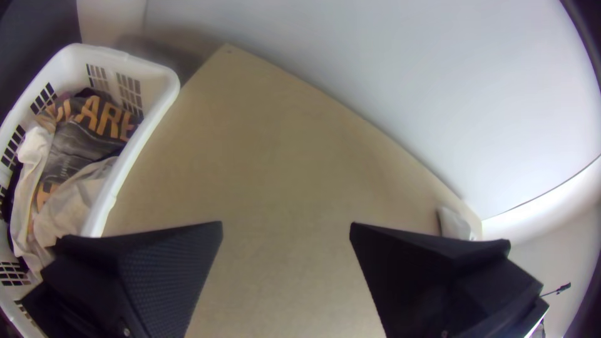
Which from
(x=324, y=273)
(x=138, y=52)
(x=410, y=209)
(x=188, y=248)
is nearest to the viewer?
(x=188, y=248)

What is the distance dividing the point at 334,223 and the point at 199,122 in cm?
27.1

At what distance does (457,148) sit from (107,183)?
875 mm

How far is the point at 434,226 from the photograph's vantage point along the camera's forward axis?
1.546 feet

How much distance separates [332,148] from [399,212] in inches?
8.29

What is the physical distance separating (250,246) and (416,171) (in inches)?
19.10

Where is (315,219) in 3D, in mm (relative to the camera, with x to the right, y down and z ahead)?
(47, 73, 332)

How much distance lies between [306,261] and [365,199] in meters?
0.175

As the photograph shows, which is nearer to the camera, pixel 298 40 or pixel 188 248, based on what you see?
pixel 188 248

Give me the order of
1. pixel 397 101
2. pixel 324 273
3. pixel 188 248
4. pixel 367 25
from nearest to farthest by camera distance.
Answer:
pixel 188 248 < pixel 324 273 < pixel 367 25 < pixel 397 101

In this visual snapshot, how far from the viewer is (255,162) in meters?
0.326

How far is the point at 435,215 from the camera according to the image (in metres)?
0.492

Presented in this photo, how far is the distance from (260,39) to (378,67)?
12.12 inches

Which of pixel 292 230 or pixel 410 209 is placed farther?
pixel 410 209

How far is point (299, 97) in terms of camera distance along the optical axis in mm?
424

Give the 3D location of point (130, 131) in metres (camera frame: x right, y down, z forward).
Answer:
(-0.330, -0.090, 0.369)

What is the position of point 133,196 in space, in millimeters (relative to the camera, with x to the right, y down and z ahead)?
(-198, 30, 231)

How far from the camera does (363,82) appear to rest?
50.3 centimetres

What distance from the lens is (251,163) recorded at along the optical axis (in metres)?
0.323

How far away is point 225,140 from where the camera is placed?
0.319 metres

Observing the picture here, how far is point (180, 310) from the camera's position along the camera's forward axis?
0.203 ft

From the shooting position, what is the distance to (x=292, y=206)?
32.4 centimetres

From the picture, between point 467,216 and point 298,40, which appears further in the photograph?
point 467,216
